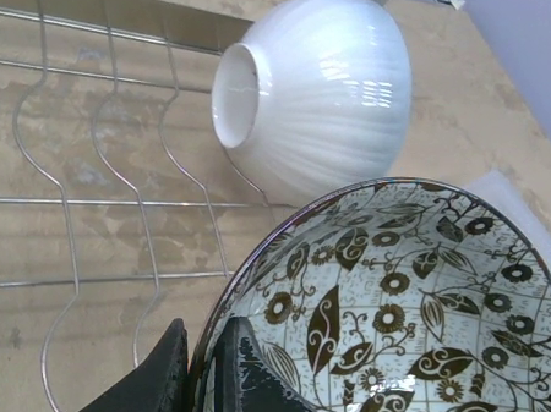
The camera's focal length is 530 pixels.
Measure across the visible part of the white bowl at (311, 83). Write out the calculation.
Actual span ~ 10.3 cm
Edges: (215, 131), (408, 62)
Apparent span = sqrt((408 - 215)**2 + (131 - 62)**2) = 205 px
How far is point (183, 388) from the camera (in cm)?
11.2
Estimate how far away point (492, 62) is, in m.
0.667
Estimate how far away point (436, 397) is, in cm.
15.8
